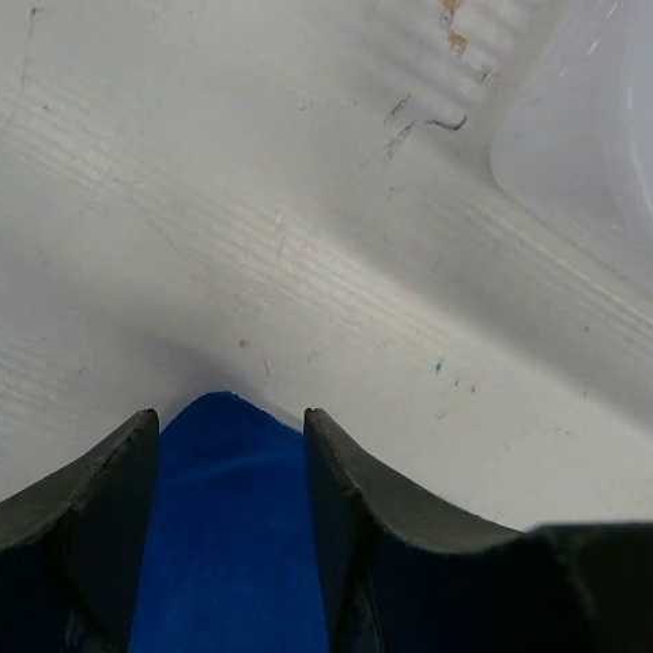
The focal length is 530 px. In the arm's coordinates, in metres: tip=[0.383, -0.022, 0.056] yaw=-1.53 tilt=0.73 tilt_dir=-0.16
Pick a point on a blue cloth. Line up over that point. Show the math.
Blue cloth: at (230, 581)
Spot straight below the gripper: (216, 384)
Error right in the picture ≈ 0.005 m
Error up in the picture ≈ -0.076 m
Picture right, in the arm's axes = (cos(yaw), sin(yaw)) = (cos(-1.53), sin(-1.53)) = (0.041, -0.999)
Picture up, in the arm's axes = (-sin(yaw), cos(yaw)) = (0.999, 0.041)
Move = error right * picture right + error up * picture up = 0.005 * (0.041, -0.999) + (-0.076) * (0.999, 0.041) = (-0.076, -0.008) m
Target = tip + move = (0.383, -0.022) + (-0.076, -0.008) = (0.307, -0.030) m
Distance to move = sqrt((-0.076)^2 + (-0.008)^2) = 0.076 m
Already lined up (within 0.02 m)? 0.076 >= 0.02, so no
